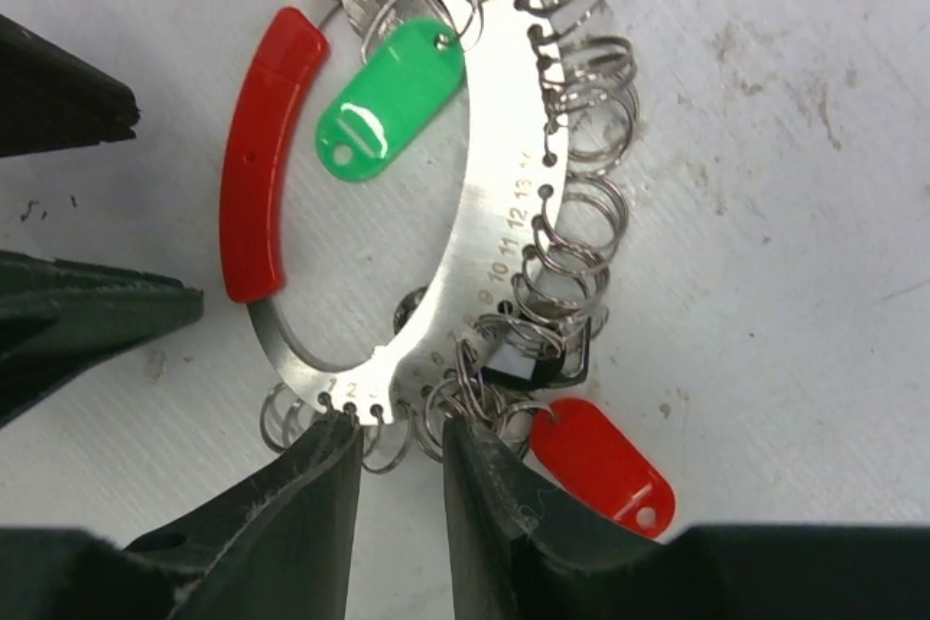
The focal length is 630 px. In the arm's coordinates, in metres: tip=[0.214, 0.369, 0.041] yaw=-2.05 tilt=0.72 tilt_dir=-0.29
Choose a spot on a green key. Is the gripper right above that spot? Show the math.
Green key: at (409, 78)
Spot straight below the gripper: (420, 388)
Gap right in the picture ≈ -0.002 m
Gap up in the picture ≈ 0.084 m
Picture right, in the arm's axes = (cos(yaw), sin(yaw)) = (cos(-2.05), sin(-2.05)) = (-0.461, -0.887)
Picture up, in the arm's axes = (-sin(yaw), cos(yaw)) = (0.887, -0.461)
Move = gap right · picture right + gap up · picture up = -0.002 · (-0.461, -0.887) + 0.084 · (0.887, -0.461) = (0.075, -0.037) m
Goal = tip + move = (0.214, 0.369) + (0.075, -0.037) = (0.289, 0.332) m
Distance to move = √(0.075² + (-0.037)²) = 0.084 m
Lined up (within 0.02 m)? 0.084 ≥ 0.02, so no
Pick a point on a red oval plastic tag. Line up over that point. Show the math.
Red oval plastic tag: at (597, 463)
Spot straight below the gripper: (420, 388)
Gap right in the picture ≈ 0.051 m
Gap up in the picture ≈ -0.020 m
Picture right, in the arm's axes = (cos(yaw), sin(yaw)) = (cos(-2.05), sin(-2.05)) = (-0.461, -0.887)
Picture up, in the arm's axes = (-sin(yaw), cos(yaw)) = (0.887, -0.461)
Move = gap right · picture right + gap up · picture up = 0.051 · (-0.461, -0.887) + (-0.020) · (0.887, -0.461) = (-0.041, -0.036) m
Goal = tip + move = (0.214, 0.369) + (-0.041, -0.036) = (0.173, 0.333) m
Distance to move = √((-0.041)² + (-0.036)²) = 0.055 m
Lined up before the move (within 0.02 m)? 0.055 ≥ 0.02, so no
